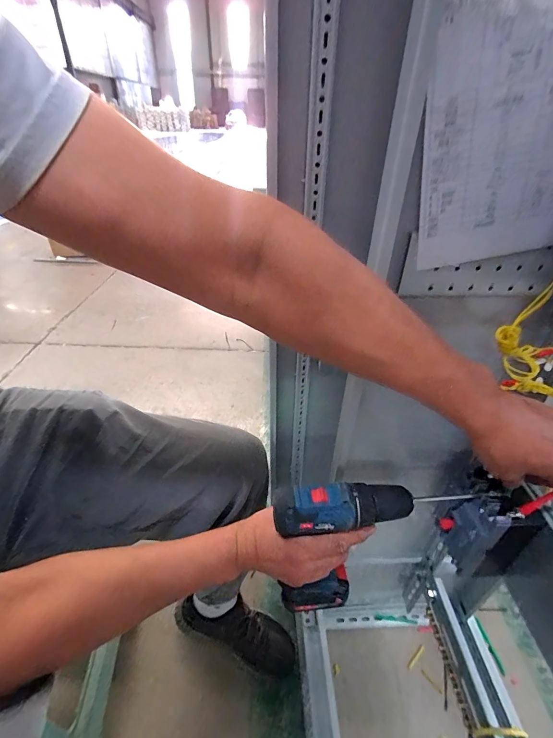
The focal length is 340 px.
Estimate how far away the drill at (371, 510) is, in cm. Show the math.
Edge pixels: (273, 518), (484, 495)
Real size ≈ 26.6 cm
Size in pixels = √((484 - 273)² + (518 - 495)²) = 212 px
Distance from the camera = focal length × real size / size in pixels = 340 × 26.6 / 212 = 42.7 cm
